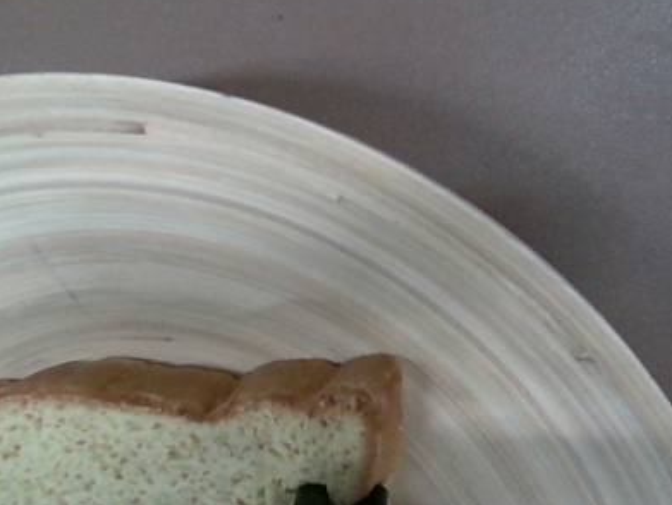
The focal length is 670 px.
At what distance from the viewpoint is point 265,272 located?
0.158m

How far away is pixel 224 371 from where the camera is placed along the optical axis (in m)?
0.169

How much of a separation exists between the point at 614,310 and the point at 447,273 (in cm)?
4.5

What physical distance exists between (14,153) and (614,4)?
0.454 ft

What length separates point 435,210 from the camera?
0.144m

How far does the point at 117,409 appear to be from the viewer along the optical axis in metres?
0.152

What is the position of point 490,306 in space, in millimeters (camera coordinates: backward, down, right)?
(-146, 12, 35)

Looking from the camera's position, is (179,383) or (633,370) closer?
(633,370)

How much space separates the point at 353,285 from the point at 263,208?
0.027 metres

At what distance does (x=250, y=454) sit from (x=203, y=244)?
0.049 meters

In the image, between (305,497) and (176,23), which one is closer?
(305,497)

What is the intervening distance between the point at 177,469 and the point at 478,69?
0.381ft

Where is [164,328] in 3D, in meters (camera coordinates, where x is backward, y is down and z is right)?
(-0.171, 0.020, -0.043)

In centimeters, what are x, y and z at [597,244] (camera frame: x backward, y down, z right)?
(-15.6, -0.2, 6.3)

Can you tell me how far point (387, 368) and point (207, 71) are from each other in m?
0.086

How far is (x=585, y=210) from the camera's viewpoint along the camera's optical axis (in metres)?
0.156

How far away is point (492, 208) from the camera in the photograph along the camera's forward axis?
6.25 inches

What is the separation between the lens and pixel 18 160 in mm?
153

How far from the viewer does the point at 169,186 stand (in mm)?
152

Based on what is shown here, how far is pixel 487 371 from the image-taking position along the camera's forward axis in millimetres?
150

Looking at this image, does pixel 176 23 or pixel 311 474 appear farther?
pixel 176 23
